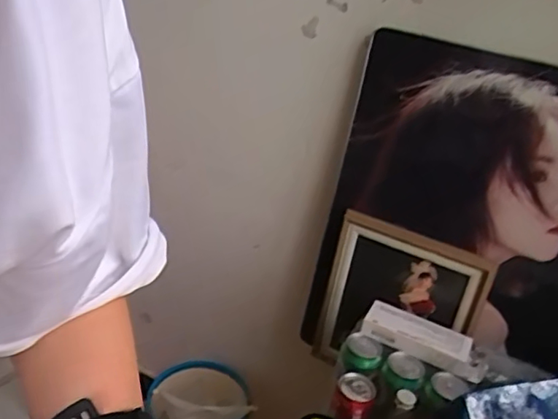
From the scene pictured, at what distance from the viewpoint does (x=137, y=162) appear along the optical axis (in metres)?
0.338

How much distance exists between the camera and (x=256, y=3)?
1.040 metres

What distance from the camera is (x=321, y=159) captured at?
1096 mm

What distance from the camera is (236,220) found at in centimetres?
136.7

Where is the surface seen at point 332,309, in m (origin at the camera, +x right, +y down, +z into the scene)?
(0.101, 0.187, 1.062)

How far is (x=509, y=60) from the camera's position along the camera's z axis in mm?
854

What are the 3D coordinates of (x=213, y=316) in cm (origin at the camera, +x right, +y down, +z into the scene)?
(-16.6, 27.0, 141.1)

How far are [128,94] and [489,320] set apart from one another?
790mm

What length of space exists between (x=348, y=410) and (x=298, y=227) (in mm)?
436

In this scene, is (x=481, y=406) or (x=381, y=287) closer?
(x=481, y=406)

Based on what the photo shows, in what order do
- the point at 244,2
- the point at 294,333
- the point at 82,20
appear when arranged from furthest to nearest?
the point at 294,333, the point at 244,2, the point at 82,20

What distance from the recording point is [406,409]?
79.9 cm

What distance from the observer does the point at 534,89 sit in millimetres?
832

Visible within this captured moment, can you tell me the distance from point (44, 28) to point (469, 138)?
0.872 metres

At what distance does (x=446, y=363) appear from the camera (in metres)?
0.842

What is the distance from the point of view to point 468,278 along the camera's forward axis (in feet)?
3.024

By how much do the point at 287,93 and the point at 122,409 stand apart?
2.967 feet

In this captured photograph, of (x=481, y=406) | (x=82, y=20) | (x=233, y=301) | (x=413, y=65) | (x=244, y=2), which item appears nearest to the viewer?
(x=82, y=20)

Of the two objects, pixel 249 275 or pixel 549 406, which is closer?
pixel 549 406

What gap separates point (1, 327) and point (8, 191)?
13.0 cm

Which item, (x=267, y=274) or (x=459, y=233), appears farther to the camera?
(x=267, y=274)

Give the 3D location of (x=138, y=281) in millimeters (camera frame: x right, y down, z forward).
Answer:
(-94, 48, 369)

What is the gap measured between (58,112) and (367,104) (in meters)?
0.770
